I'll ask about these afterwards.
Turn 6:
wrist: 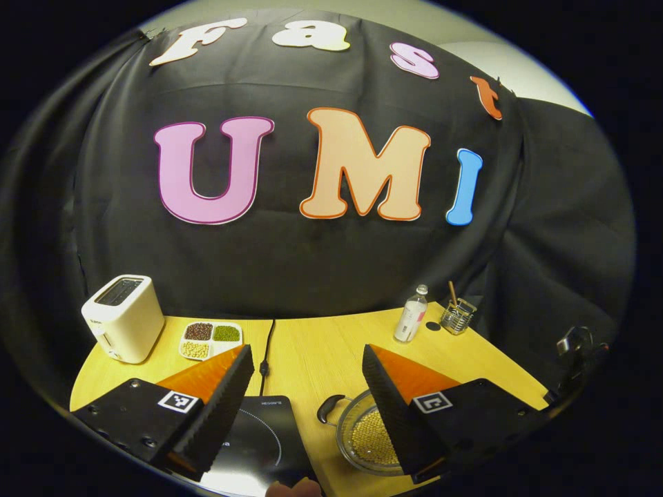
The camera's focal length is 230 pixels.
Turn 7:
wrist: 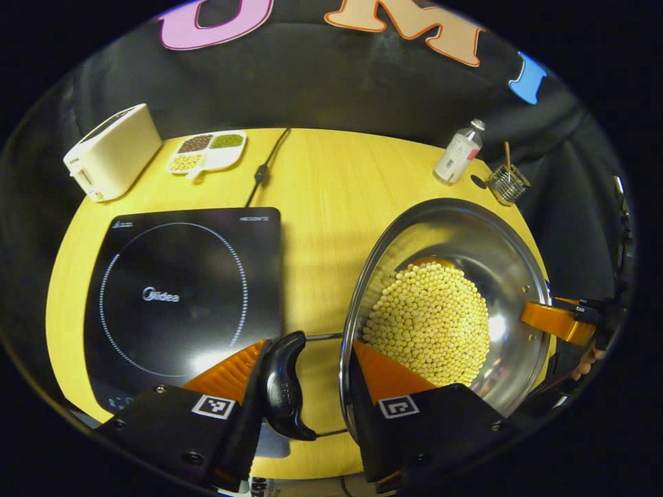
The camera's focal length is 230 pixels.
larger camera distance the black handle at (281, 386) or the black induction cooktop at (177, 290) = The black induction cooktop
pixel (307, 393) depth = 7.4 inches
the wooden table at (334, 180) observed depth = 14.1 inches
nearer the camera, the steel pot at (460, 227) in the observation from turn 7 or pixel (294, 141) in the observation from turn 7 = The steel pot at (460, 227) in the observation from turn 7
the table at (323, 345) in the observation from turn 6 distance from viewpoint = 19.3 inches
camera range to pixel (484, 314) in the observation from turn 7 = 8.0 inches
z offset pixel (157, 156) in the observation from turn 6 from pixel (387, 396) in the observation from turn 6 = 11.0 inches
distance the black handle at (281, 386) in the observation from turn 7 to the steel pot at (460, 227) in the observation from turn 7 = 8.3 inches
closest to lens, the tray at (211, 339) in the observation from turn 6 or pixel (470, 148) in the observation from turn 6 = The tray at (211, 339) in the observation from turn 6
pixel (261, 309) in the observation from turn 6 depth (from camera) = 21.9 inches
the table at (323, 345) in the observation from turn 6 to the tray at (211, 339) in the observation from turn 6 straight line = 10.6 inches
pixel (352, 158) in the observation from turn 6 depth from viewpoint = 18.9 inches
